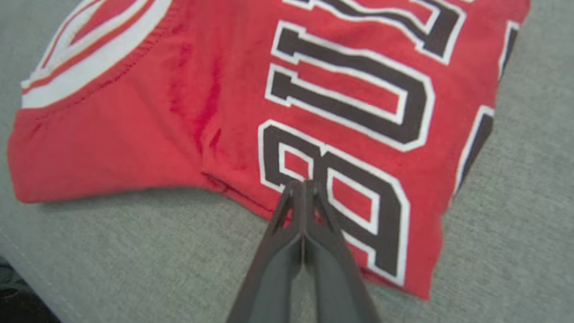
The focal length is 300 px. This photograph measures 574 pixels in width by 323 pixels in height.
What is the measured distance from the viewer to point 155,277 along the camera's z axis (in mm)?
120

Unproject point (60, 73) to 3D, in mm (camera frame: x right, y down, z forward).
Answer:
(-108, -42, 140)

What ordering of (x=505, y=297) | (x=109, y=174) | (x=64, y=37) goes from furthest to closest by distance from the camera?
(x=64, y=37) > (x=109, y=174) > (x=505, y=297)

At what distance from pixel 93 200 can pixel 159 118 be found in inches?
2.14

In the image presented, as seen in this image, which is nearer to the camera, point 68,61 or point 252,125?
point 252,125

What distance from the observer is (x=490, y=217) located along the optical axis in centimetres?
11.0

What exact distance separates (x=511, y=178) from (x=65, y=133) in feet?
0.63

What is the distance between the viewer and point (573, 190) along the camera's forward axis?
11.1cm

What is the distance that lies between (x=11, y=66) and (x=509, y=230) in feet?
0.95

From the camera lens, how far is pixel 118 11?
0.456 ft

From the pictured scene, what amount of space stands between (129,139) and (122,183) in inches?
0.73

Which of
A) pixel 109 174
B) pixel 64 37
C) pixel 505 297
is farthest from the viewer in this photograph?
pixel 64 37

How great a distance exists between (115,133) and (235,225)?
0.212ft

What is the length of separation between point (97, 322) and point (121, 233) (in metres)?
0.04

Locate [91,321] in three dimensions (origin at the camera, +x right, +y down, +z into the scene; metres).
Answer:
(-0.080, 0.065, 0.117)

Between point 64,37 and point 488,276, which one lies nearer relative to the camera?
point 488,276

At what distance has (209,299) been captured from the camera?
0.372ft

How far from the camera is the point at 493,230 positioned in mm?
108

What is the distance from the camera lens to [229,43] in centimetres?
12.8

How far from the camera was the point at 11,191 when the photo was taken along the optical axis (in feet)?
0.49

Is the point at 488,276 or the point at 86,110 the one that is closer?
the point at 488,276

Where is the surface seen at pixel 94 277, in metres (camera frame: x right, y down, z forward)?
(-0.082, 0.050, 0.124)

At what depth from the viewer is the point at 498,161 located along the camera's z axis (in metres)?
0.12
